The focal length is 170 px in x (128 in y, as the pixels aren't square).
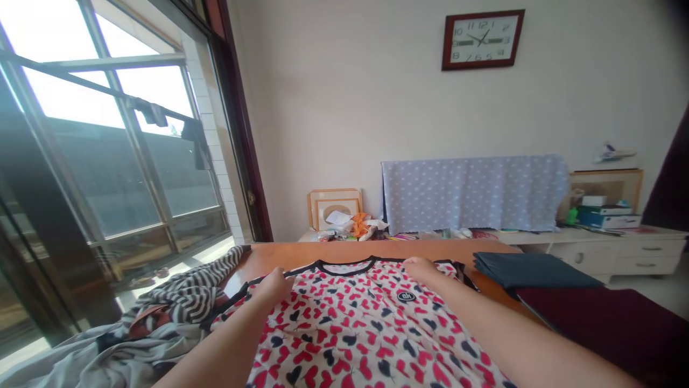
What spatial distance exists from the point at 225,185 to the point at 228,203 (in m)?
0.20

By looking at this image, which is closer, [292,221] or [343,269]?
[343,269]

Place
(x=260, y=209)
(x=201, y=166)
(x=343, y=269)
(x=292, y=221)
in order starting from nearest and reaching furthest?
(x=343, y=269), (x=260, y=209), (x=292, y=221), (x=201, y=166)

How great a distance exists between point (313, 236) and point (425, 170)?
112.9 centimetres

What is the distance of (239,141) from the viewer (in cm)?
115.2

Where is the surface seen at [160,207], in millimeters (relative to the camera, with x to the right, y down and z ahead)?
(-2459, 150, 2286)

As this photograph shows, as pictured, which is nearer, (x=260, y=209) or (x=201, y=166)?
(x=260, y=209)

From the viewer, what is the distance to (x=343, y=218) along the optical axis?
1457 millimetres

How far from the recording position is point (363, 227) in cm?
130.3

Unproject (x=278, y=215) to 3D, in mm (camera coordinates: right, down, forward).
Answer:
(-701, 228, 1771)

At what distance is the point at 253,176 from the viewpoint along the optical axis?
50.22 inches

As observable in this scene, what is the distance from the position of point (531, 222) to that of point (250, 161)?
226.7 cm

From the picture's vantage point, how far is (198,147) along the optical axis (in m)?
2.05

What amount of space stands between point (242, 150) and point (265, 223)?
0.75 meters

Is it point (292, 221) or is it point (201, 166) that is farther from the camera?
point (201, 166)

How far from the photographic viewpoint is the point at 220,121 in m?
1.10

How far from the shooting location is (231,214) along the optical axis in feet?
4.64

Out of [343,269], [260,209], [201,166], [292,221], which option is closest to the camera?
[343,269]

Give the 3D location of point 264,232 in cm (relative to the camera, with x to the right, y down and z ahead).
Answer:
(-67.0, 36.7, 141.5)

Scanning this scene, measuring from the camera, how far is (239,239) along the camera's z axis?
4.916ft

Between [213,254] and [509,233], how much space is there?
3.38m

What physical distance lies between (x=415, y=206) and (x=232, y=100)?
5.125 ft

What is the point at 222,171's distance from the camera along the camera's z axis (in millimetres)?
1266
